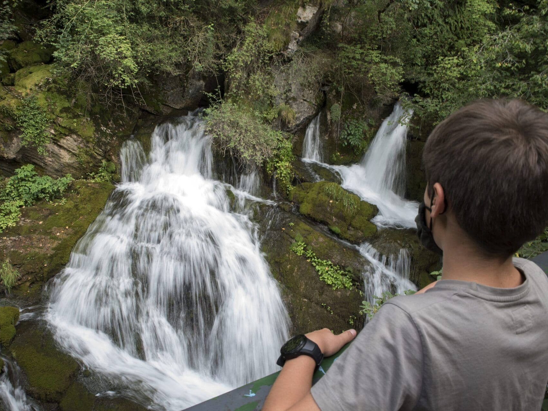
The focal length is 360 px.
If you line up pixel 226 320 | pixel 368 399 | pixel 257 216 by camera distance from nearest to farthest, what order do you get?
pixel 368 399, pixel 226 320, pixel 257 216

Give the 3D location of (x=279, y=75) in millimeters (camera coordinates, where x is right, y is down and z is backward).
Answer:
(127, -3191, -8890)

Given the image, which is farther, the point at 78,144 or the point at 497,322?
the point at 78,144

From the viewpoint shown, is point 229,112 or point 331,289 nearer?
point 331,289

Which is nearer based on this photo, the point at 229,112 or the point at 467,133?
the point at 467,133

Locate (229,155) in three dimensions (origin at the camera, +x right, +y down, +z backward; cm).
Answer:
(-107, -118, -866)

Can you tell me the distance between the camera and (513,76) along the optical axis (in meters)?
6.54

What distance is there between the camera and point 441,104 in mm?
7816

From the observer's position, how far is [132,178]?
841 centimetres

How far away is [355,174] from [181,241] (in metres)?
4.74

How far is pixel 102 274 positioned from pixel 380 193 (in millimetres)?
6344

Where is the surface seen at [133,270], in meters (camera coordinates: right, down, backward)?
(-2.40, 1.12, -6.26)

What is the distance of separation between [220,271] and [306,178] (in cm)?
320

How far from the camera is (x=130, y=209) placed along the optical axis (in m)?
7.31

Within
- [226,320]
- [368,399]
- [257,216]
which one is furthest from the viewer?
[257,216]

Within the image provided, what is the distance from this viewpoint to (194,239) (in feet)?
22.4

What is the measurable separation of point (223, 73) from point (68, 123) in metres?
3.96

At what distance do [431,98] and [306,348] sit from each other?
27.8 ft

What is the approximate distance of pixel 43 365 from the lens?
473cm

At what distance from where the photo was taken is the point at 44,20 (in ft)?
25.5

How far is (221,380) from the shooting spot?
18.2ft

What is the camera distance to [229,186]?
8395 millimetres

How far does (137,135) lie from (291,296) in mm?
5519
